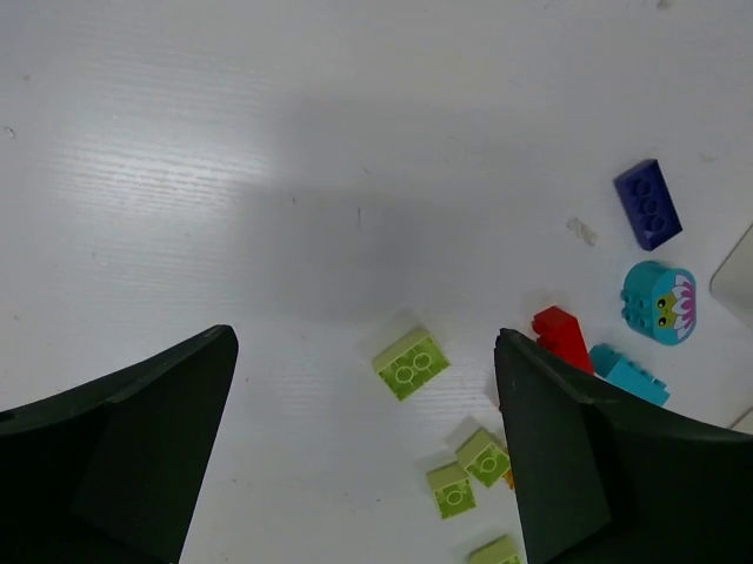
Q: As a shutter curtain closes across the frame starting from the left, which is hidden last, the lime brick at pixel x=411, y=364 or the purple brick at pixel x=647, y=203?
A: The purple brick.
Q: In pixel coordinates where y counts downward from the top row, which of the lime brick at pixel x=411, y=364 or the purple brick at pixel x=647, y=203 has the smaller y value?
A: The purple brick.
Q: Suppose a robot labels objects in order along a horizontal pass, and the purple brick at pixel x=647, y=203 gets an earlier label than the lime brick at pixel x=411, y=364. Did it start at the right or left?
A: Right.
